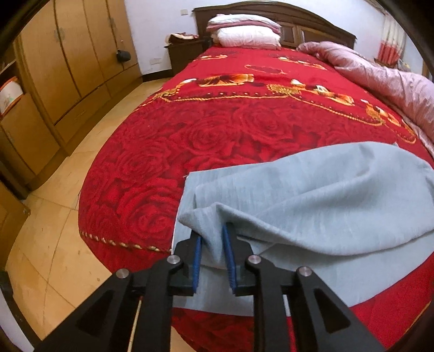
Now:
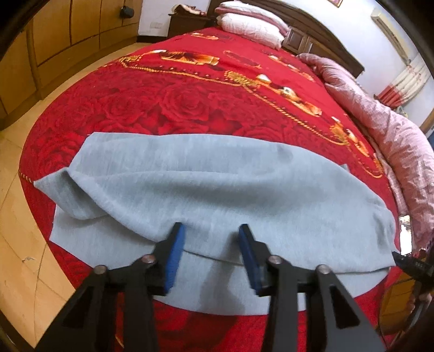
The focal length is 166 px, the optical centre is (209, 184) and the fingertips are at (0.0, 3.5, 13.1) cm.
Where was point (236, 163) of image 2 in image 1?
[341, 170]
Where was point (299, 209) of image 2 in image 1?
[386, 193]
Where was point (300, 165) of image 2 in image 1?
[380, 157]
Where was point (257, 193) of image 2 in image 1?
[368, 189]
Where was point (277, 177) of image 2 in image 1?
[374, 171]
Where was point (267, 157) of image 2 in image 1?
[358, 157]
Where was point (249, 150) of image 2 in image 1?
[346, 156]
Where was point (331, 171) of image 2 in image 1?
[395, 153]
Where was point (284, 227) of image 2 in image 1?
[381, 212]
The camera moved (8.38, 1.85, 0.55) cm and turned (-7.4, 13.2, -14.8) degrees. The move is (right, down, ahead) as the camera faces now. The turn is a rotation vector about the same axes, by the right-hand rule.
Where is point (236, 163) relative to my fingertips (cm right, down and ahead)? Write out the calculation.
Match in image 1: (341, 170)
Lens distortion: too large to triangulate
Depth ≈ 15.5 cm
Right of the camera = (x - centre x) * depth / focal length = (236 - 209) * 15.5 / 166 = 2.5 cm
Down from the camera = (y - centre y) * depth / focal length = (163 - 184) * 15.5 / 166 = -2.0 cm
Offset = (right, down, depth) - fingertips = (2.5, -2.0, 15.5) - (0.0, 3.5, 13.1) = (2.5, -5.5, 2.4) cm
Between the fingers? no
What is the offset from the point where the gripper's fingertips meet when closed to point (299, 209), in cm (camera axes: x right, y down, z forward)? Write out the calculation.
Match in image 1: (386, 193)
Lens distortion: too large to triangulate
Depth ≈ 15.4 cm
Right of the camera ≈ 9.4 cm
Down from the camera ≈ 2.5 cm
Offset = (right, down, depth) - fingertips = (9.4, 2.5, 15.4) - (0.0, 3.5, 13.1) = (9.4, -1.0, 2.3) cm
Between the fingers? no
